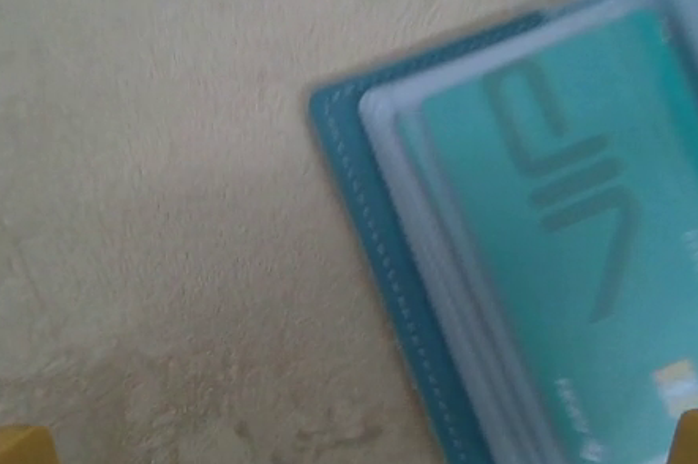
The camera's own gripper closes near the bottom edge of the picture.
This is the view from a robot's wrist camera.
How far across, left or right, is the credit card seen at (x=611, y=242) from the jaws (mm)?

54 mm to the right

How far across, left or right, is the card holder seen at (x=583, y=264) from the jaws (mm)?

48 mm to the right

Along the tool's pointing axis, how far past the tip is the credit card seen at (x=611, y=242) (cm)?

4.6 cm

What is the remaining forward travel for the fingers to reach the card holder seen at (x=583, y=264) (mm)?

43 mm

